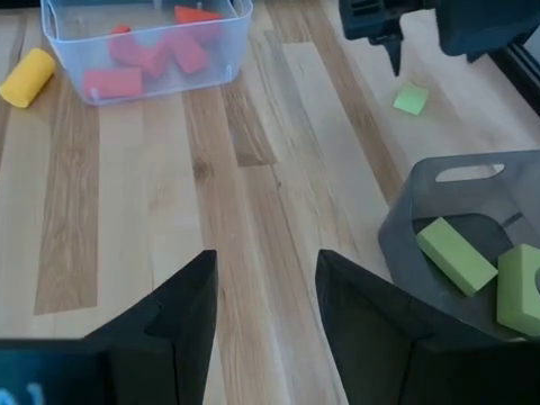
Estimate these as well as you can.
Question: Relative to the yellow cylinder, is the light green block near column 449, row 251 on the left or the right in the image? Return JSON.
Answer: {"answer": "right"}

Question: Is the light green block near column 449, row 251 narrow enough to fit between gripper fingers that open to 1 cm? Return JSON.
Answer: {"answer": false}

Question: Ignoring horizontal offset, is the light green block near column 449, row 251 down or up from the small green block near column 410, row 102 in the frame? Return JSON.
Answer: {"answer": "down"}

Question: is the small green block near column 410, row 102 narrow enough for a gripper opening of 6 cm? Return JSON.
Answer: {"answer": true}

Question: vertically in the picture, does the yellow cylinder go down or up to reach the light green block near column 449, row 251? Return JSON.
Answer: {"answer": "down"}

Question: To get the yellow cylinder over to the small green block near column 410, row 102, would it have to go right or left in the image? Return JSON.
Answer: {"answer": "right"}

